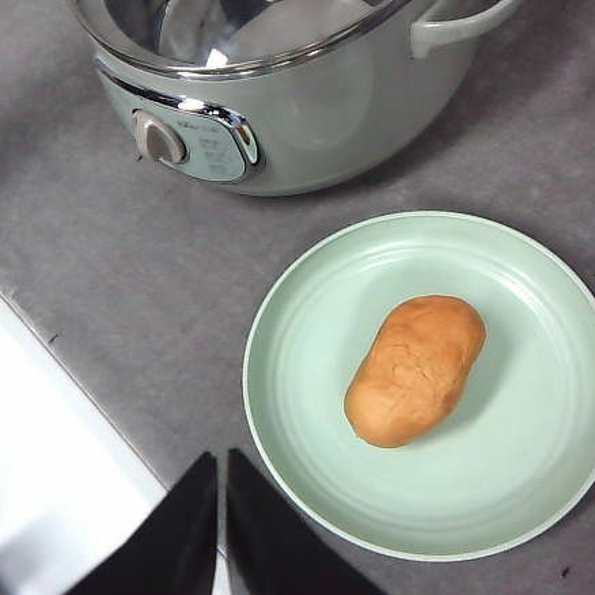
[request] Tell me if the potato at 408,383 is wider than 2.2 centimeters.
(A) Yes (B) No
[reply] (A)
